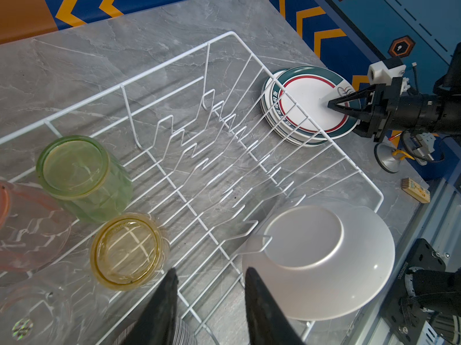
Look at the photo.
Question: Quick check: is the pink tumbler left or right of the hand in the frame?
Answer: left

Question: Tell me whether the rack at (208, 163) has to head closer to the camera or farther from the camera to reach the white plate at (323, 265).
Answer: closer

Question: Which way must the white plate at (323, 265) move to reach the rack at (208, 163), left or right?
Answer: left

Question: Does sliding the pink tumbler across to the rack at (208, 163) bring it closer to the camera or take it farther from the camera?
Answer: farther

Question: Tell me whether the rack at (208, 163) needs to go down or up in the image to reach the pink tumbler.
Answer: down

